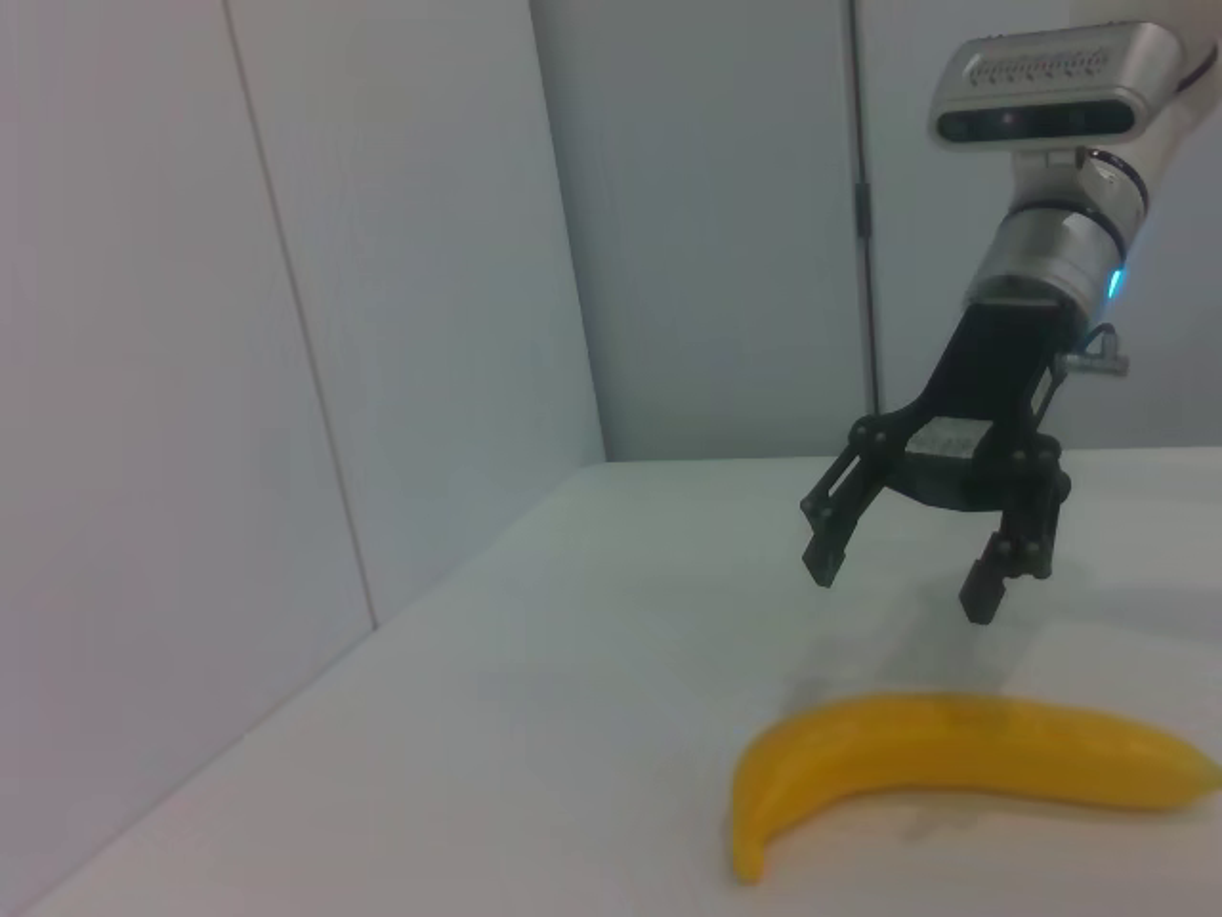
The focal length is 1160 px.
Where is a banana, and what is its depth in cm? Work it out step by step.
Location: (955, 763)
Edge pixels: (732, 803), (1159, 727)
Size in the image = sqrt((1159 - 732)**2 + (803 - 727)**2) = 434 px
Physical size ~ 17.1 cm
Distance from the camera = focal length * physical size / size in the image = 1160 * 17.1 / 434 = 45.7 cm
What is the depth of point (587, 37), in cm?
93.1
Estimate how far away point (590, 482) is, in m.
0.96
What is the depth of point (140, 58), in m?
0.56
